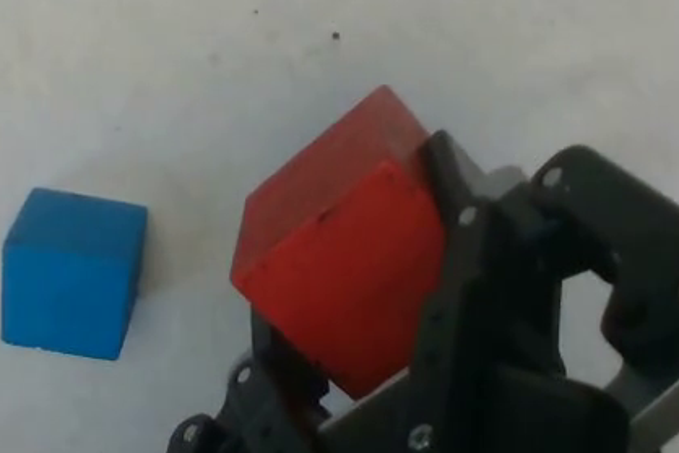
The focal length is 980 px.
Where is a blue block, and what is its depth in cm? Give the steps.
Location: (72, 263)
Edges: (56, 350), (82, 196)
Span in pixels = sqrt((82 - 56)**2 + (350 - 196)**2) = 156 px
Physical span ~ 6.6 cm
Distance = focal length * physical span / span in pixels = 980 * 6.6 / 156 = 41.5 cm
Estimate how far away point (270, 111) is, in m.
0.395
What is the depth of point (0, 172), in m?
0.419
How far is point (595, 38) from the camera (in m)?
0.369
